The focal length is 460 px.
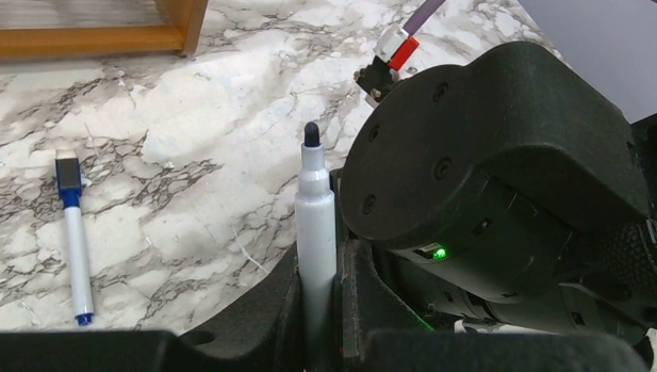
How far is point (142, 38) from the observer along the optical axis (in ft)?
1.137

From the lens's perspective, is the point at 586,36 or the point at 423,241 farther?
the point at 586,36

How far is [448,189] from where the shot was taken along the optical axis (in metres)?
0.114

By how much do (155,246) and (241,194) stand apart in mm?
72

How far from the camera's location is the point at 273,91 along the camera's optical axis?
0.406 m

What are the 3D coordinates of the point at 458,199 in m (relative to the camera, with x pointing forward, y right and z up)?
(0.113, 0.032, -0.003)

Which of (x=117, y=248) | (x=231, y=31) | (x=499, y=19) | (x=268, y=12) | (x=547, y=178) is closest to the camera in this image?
(x=547, y=178)

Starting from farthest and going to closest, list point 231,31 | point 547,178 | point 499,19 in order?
point 499,19 > point 231,31 > point 547,178

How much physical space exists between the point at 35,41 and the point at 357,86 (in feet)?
0.860

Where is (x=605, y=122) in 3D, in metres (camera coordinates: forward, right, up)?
(0.125, 0.077, 0.018)

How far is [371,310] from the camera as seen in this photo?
0.283ft

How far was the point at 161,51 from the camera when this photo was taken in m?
0.377

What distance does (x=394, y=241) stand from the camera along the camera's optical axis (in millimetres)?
124

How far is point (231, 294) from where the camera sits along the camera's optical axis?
12.20 inches

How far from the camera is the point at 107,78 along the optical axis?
0.347 metres

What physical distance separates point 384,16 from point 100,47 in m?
0.311

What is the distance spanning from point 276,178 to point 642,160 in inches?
10.43

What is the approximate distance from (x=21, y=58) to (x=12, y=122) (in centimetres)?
5.3

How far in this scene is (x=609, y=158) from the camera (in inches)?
4.61

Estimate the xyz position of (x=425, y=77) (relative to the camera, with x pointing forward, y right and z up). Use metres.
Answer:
(0.140, 0.030, 0.033)

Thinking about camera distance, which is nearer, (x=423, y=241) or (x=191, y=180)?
(x=423, y=241)

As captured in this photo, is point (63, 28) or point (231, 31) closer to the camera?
point (63, 28)

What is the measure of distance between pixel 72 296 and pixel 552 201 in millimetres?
260
